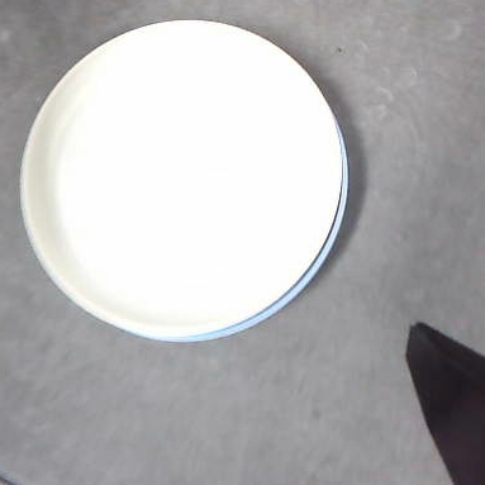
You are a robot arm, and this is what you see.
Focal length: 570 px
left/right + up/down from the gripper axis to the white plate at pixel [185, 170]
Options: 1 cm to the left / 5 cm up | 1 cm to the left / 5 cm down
1 cm to the left / 5 cm down
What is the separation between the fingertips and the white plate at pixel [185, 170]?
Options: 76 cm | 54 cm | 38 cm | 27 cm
27 cm
